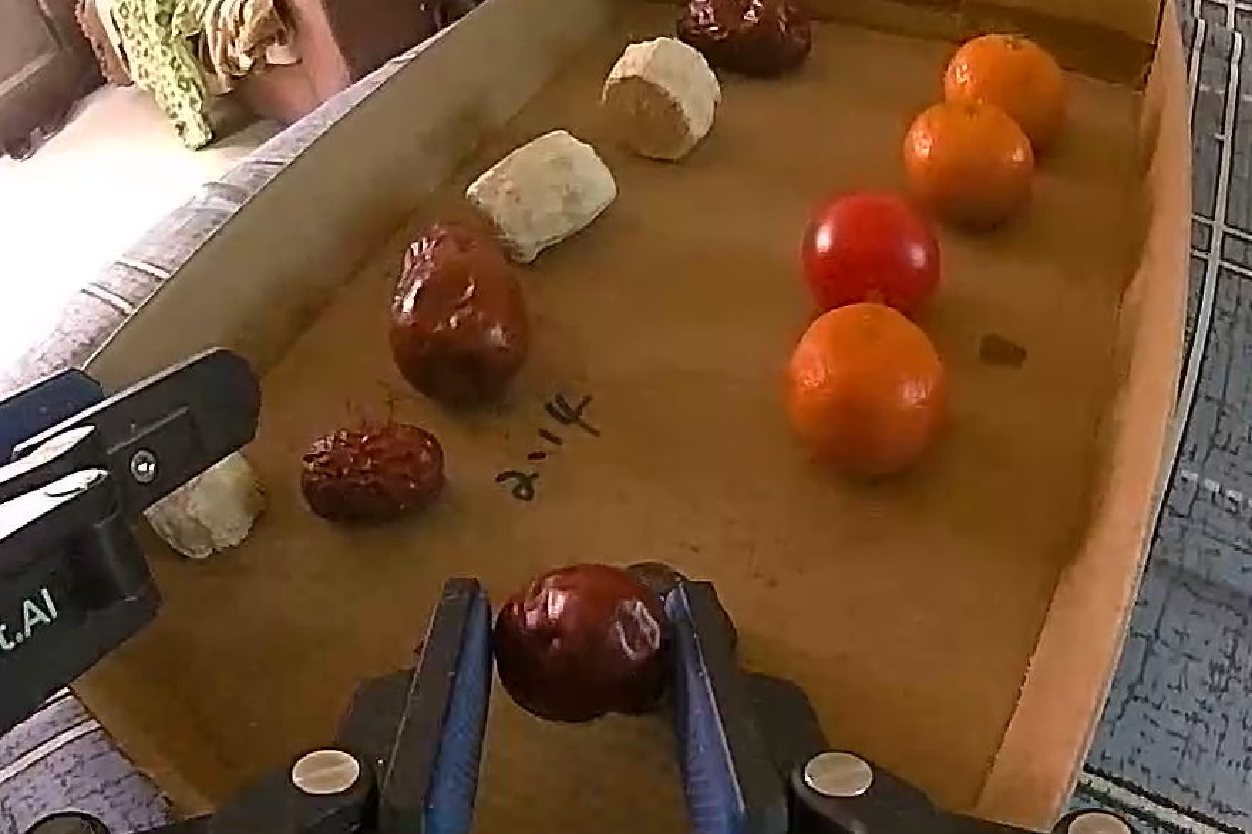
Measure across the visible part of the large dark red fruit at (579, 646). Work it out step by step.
True size ≈ 2.1 cm
Endpoints: (569, 567), (590, 719)
Size in pixels = sqrt((590 - 569)^2 + (719 - 567)^2) = 153 px
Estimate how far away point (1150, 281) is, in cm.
15.1
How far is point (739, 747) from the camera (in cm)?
8.3
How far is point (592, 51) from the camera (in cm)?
29.5
